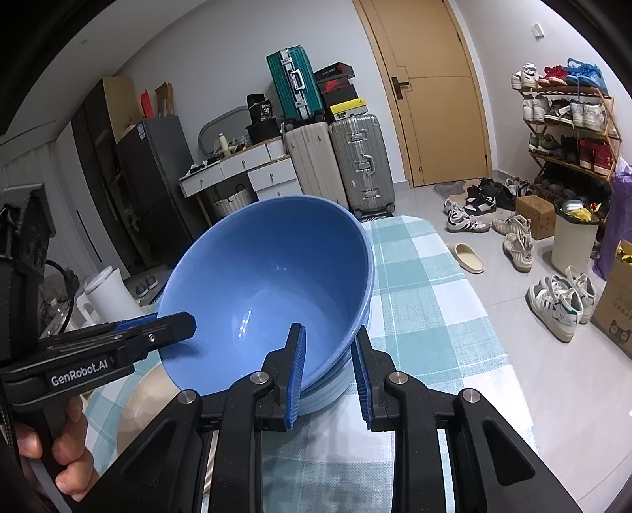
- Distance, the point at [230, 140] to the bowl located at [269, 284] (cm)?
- Estimated: 242.7 cm.
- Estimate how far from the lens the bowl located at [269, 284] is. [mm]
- 239 mm.
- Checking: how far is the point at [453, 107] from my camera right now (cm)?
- It's about 196.8 cm away.
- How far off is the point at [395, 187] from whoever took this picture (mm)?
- Approximately 2380 mm.
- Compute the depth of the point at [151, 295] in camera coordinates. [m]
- 1.882 m.
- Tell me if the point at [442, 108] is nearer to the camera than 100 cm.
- No.
